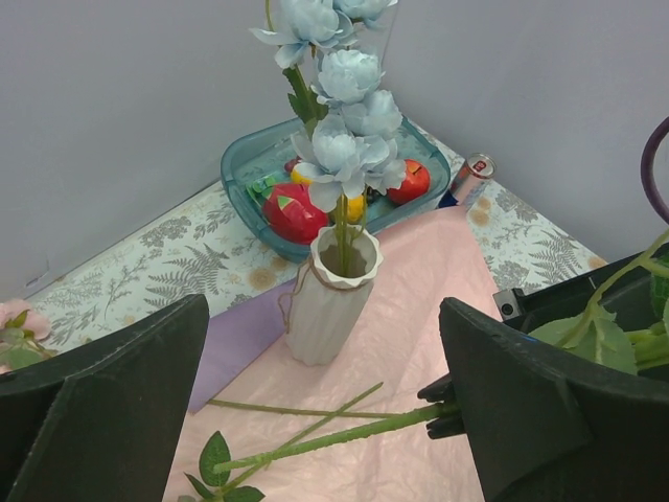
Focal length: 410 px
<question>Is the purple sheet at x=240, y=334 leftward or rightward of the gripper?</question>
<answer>left</answer>
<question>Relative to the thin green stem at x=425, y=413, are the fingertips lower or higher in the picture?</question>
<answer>higher</answer>
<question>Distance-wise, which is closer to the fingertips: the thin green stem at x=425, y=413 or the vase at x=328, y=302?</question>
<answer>thin green stem</answer>
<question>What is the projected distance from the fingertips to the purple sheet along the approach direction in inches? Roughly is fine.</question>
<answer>8</answer>
